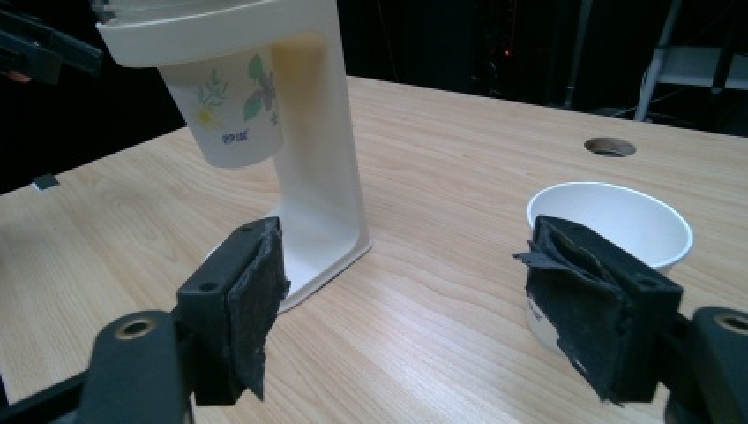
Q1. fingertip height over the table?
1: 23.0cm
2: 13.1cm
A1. 2: 13.1cm

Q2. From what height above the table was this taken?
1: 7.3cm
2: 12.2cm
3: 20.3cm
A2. 3: 20.3cm

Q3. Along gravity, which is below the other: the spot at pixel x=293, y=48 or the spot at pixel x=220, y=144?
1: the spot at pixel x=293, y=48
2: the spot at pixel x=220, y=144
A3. 2: the spot at pixel x=220, y=144

